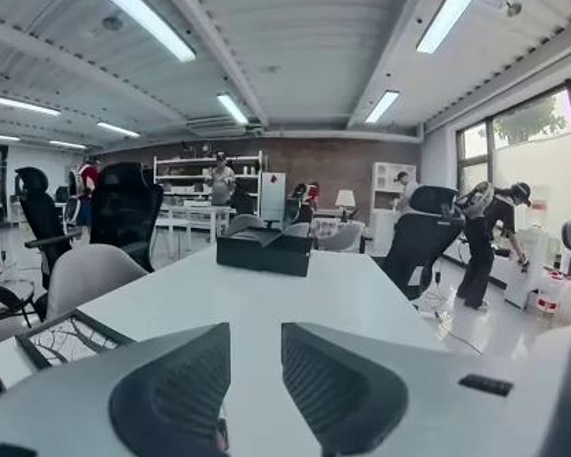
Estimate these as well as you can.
The depth gap between the surface at (319,283) and the farther surface at (169,89) is two hundred thirty-five centimetres.
The depth gap between the surface at (239,61) and the farther surface at (113,144) is one hundred seventy-seven centimetres.
The depth gap between the surface at (437,308) and the farther surface at (203,174) is two hundred fifty-two centimetres.
Seen from the camera, the surface at (110,66) lies at a depth of one hundred eighty-two centimetres.
The 3D distance between the surface at (319,283) and the surface at (203,174) comes to four hundred forty-two centimetres.
The surface at (113,144) lies at a distance from the surface at (239,61) of about four hundred twenty-eight centimetres.
